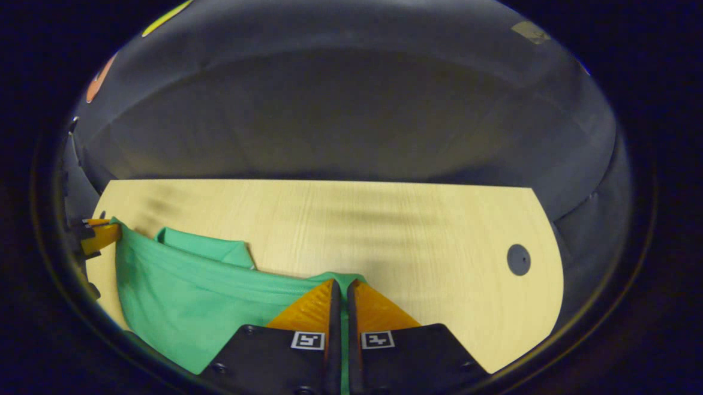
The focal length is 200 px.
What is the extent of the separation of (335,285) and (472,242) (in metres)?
0.183

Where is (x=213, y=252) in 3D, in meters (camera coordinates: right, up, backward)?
(-0.157, -0.072, -0.172)

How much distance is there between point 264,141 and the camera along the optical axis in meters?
0.208

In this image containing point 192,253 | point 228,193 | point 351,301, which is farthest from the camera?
point 228,193

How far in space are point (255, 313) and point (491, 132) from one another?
35.4 cm

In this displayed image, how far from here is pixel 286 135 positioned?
0.668 ft

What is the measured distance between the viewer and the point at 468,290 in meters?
0.162

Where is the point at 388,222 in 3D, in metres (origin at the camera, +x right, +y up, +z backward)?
(0.044, -0.034, -0.222)

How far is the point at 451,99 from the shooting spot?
6.18 inches

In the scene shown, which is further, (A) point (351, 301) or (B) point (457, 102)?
(B) point (457, 102)

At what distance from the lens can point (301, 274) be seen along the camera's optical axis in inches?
6.90

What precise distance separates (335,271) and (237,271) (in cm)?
10.1

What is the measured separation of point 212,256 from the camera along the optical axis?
17.0 cm

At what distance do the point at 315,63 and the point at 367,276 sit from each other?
23.5 cm

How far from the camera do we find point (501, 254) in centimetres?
19.0

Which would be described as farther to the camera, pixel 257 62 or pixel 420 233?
pixel 420 233

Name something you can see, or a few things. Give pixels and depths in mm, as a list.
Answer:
- shirt [196, 298]: 130 mm

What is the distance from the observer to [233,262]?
0.169 meters
